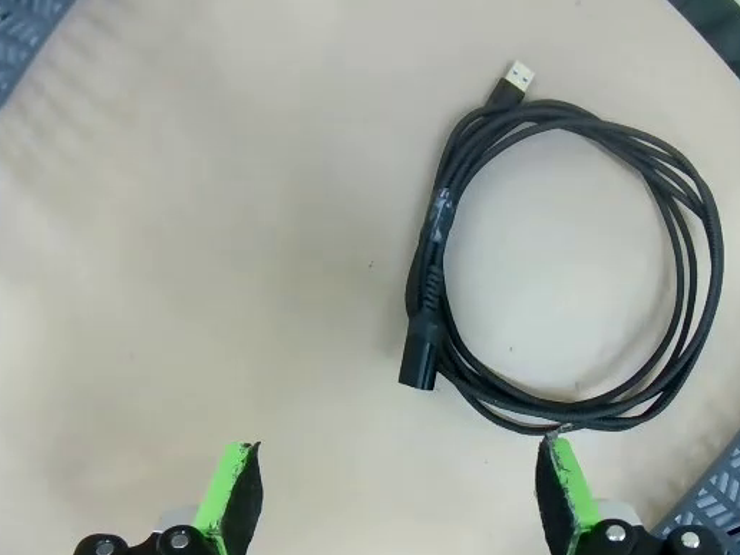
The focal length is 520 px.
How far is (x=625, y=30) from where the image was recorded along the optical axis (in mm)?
235

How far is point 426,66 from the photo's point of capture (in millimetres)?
240

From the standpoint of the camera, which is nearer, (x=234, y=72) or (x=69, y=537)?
(x=234, y=72)

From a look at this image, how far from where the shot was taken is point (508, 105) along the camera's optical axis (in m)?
0.233

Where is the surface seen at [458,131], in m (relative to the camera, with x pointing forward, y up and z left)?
(0.234, 0.069, -0.041)

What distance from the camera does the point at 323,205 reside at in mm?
247

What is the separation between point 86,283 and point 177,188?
0.073m

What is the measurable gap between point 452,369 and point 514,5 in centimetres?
18.9

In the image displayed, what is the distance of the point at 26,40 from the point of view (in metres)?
0.220

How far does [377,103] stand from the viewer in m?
0.242

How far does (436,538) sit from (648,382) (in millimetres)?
149

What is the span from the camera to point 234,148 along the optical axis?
245mm

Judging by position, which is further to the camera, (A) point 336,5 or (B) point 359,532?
(B) point 359,532

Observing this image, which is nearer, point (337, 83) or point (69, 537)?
point (337, 83)

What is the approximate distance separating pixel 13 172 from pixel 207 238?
5.19 inches

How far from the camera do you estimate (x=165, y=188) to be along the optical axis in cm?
24.7

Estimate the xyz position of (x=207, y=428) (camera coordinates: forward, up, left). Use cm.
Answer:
(26.0, -7.9, 8.8)
